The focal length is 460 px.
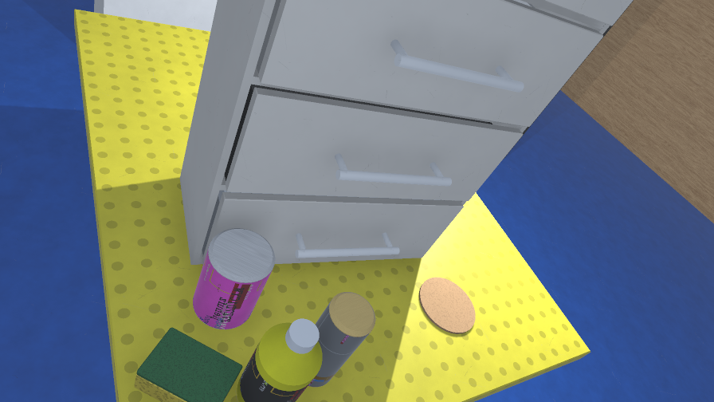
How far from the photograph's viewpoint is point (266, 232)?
22.74 inches

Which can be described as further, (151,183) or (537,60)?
(151,183)

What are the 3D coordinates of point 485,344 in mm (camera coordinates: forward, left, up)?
(707, -198, -222)

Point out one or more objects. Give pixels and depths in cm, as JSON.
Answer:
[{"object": "coaster", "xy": [447, 305], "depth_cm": 72.5}, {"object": "can", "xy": [342, 333], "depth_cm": 46.6}, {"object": "bottle", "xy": [282, 364], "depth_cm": 43.9}, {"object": "sponge", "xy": [186, 371], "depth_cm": 46.8}]

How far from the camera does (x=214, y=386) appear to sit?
1.541 ft

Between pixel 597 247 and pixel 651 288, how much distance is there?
0.304 m

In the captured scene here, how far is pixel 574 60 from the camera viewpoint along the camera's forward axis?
20.48 inches

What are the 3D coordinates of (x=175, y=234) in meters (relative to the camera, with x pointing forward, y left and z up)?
(0.620, 0.245, -0.045)

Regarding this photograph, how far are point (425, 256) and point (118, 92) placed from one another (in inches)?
22.97

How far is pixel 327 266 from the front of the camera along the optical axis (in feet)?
2.258

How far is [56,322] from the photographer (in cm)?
105.3

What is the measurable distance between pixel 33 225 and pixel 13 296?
21.1 cm

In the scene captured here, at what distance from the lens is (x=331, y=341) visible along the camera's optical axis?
1.577ft

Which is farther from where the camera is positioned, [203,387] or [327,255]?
[327,255]

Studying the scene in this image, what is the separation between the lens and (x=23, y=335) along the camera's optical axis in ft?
3.310

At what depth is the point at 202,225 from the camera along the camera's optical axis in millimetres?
545

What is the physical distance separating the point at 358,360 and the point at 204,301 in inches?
8.40

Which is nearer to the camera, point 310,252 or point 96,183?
point 310,252
